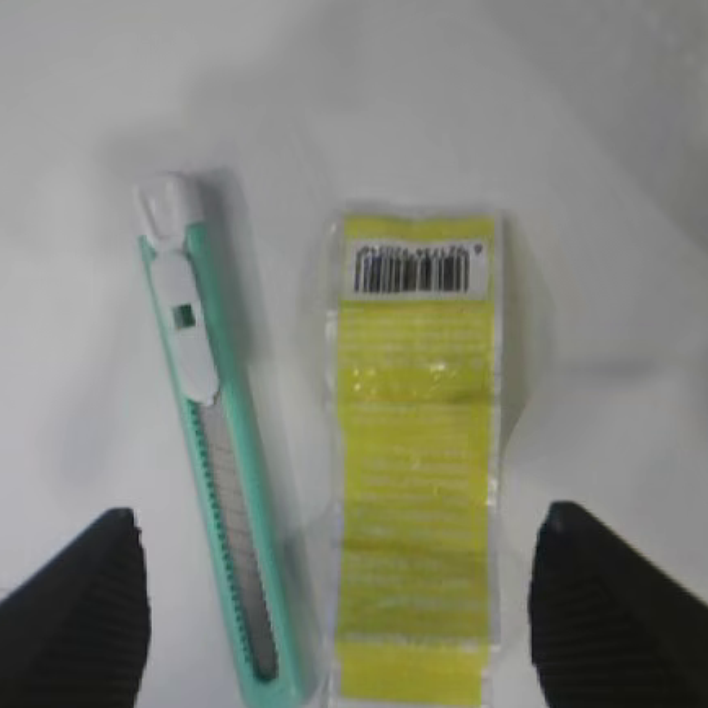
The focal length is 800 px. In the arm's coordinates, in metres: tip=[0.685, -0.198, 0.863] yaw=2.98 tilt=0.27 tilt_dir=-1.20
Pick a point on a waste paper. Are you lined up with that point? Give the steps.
Waste paper: pixel (415, 491)
Spot straight below the gripper: (363, 427)
Error right in the image ≈ 0.012 m
Error up in the image ≈ -0.016 m
Image right, in the arm's axes = (cos(yaw), sin(yaw)) = (cos(2.98), sin(2.98)) = (-0.987, 0.161)
Image up, in the arm's axes = (-sin(yaw), cos(yaw)) = (-0.161, -0.987)
Move = error right × image right + error up × image up = 0.012 × (-0.987, 0.161) + (-0.016) × (-0.161, -0.987) = (-0.009, 0.018) m
New position = tip + move = (0.685, -0.198) + (-0.009, 0.018) = (0.676, -0.180) m
Distance to move = √((-0.009)² + 0.018²) = 0.02012 m
Lined up (within 0.02 m)? 0.02012 ≥ 0.02, so no
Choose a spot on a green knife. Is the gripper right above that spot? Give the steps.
Green knife: pixel (216, 449)
Spot straight below the gripper: (363, 427)
Error right in the image ≈ -0.034 m
Error up in the image ≈ -0.008 m
Image right, in the arm's axes = (cos(yaw), sin(yaw)) = (cos(2.98), sin(2.98)) = (-0.987, 0.161)
Image up, in the arm's axes = (-sin(yaw), cos(yaw)) = (-0.161, -0.987)
Move = error right × image right + error up × image up = -0.034 × (-0.987, 0.161) + (-0.008) × (-0.161, -0.987) = (0.035, 0.002) m
New position = tip + move = (0.685, -0.198) + (0.035, 0.002) = (0.720, -0.196) m
Distance to move = √(0.035² + 0.002²) = 0.035 m
Lined up (within 0.02 m)? 0.035 ≥ 0.02, so no
